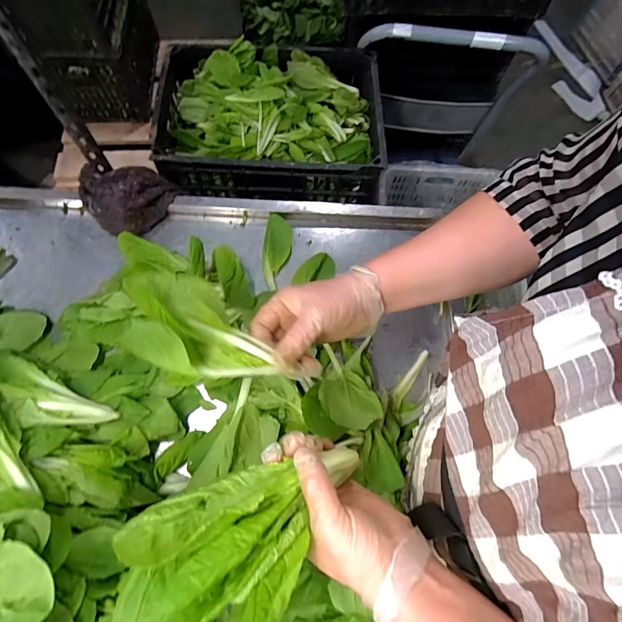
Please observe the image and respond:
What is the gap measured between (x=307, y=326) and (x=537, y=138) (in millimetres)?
1671

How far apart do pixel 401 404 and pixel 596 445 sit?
0.321 meters

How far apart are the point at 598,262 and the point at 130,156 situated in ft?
5.185

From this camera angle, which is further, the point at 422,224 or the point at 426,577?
the point at 422,224

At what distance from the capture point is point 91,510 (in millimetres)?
387

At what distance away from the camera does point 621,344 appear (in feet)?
0.598

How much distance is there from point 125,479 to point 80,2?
131.9 centimetres

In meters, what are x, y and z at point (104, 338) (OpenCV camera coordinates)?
(-0.269, 0.036, 0.505)

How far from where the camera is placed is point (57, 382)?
0.452 m

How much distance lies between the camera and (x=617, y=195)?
20.2cm

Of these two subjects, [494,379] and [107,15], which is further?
[107,15]

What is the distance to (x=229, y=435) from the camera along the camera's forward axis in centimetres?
43.6

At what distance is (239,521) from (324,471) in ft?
0.238

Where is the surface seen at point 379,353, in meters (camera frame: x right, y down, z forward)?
(0.096, 0.060, 0.545)

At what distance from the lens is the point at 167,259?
55.2 centimetres

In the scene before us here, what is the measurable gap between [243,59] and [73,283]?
1.918 feet

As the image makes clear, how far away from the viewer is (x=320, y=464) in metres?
0.309

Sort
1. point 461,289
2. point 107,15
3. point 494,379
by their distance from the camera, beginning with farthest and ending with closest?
point 107,15 → point 461,289 → point 494,379

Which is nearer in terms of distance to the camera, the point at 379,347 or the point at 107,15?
the point at 379,347

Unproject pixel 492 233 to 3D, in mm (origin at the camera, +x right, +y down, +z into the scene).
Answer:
(169, -72, 363)

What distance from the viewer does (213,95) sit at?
0.808m

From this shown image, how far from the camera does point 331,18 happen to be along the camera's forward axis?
3.933ft

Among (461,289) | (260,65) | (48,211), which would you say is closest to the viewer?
(461,289)
